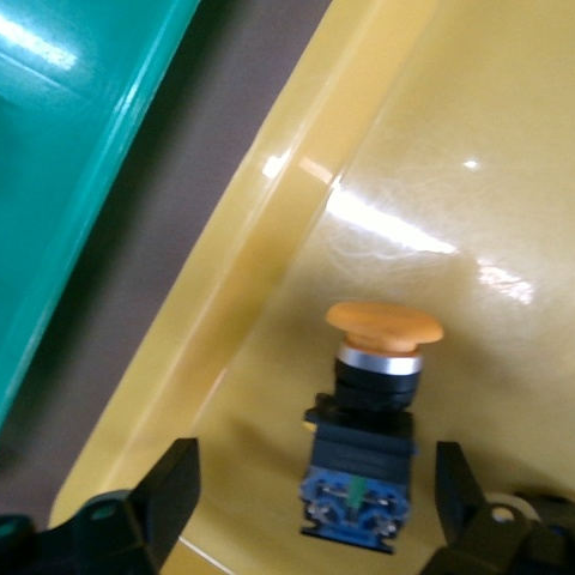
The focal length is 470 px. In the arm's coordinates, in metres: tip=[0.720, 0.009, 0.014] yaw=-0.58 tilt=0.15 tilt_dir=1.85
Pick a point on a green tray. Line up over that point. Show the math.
Green tray: at (65, 72)
Where the gripper would land: (321, 458)
Error right in the picture ≈ -0.105 m
Error up in the picture ≈ 0.149 m
Picture right, in the arm's axes = (cos(yaw), sin(yaw)) = (cos(-0.58), sin(-0.58)) = (0.836, -0.548)
Picture up, in the arm's axes = (-sin(yaw), cos(yaw)) = (0.548, 0.836)
Move = error right * picture right + error up * picture up = -0.105 * (0.836, -0.548) + 0.149 * (0.548, 0.836) = (-0.006, 0.182) m
New position = tip + move = (0.720, 0.009) + (-0.006, 0.182) = (0.714, 0.191) m
Length of the move = sqrt((-0.006)^2 + 0.182^2) = 0.182 m
Lined up to begin with (within 0.02 m)? 0.182 >= 0.02, so no
